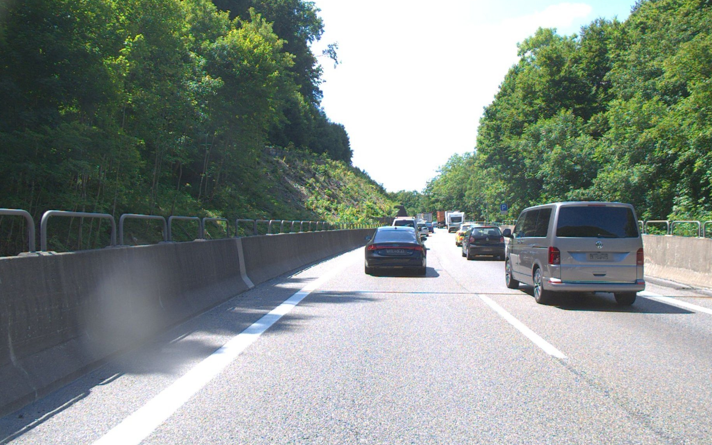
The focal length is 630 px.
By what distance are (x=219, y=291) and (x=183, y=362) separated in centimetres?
506

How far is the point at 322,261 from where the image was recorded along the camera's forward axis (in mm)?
24946

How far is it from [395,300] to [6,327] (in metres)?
8.33

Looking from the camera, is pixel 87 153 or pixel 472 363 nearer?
pixel 472 363

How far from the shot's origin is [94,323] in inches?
273

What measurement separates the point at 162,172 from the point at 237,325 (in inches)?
1847

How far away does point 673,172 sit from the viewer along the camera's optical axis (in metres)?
31.6

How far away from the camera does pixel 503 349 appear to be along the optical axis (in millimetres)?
7697

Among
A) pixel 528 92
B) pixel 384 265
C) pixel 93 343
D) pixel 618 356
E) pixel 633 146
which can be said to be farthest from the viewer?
pixel 528 92

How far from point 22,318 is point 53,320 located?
0.48 meters

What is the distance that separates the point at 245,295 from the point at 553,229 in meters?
6.29

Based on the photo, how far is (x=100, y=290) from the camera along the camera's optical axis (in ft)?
23.4

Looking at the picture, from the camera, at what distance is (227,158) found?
6664 cm

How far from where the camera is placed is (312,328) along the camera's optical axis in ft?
30.6

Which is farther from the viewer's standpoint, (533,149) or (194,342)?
(533,149)

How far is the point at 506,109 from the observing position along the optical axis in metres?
66.7

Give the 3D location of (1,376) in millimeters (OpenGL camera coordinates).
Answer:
(-2806, -1166, -5050)

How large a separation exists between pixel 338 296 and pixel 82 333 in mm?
7090

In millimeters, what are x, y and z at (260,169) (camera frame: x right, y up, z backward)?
(-10030, 5278, -66281)

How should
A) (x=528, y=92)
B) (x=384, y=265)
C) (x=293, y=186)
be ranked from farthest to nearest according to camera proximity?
(x=293, y=186) > (x=528, y=92) > (x=384, y=265)

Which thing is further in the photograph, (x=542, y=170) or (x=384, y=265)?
(x=542, y=170)

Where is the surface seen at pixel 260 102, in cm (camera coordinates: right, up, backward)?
(-909, 1085, -6005)

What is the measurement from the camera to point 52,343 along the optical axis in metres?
5.92
